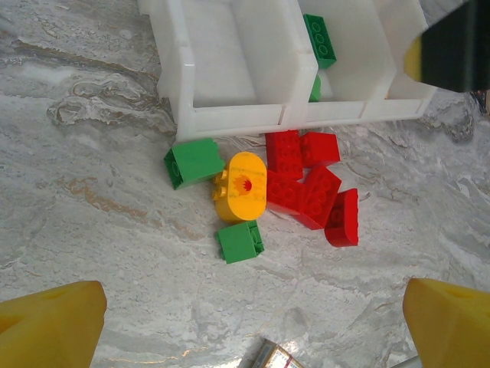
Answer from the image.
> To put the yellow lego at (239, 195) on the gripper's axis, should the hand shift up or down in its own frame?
Move down.
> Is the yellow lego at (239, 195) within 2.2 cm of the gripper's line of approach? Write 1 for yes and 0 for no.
0
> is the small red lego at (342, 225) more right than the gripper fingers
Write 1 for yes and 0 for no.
1
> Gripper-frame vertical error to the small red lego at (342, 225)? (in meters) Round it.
Shift 0.10 m down.
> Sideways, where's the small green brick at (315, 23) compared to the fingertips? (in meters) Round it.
From here, 0.08 m right.
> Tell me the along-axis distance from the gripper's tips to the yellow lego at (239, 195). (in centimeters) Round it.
Roughly 17 cm ahead of the tips.
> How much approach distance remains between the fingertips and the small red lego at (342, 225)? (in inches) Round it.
Approximately 8 in.
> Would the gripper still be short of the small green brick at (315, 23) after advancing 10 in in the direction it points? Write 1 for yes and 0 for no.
1
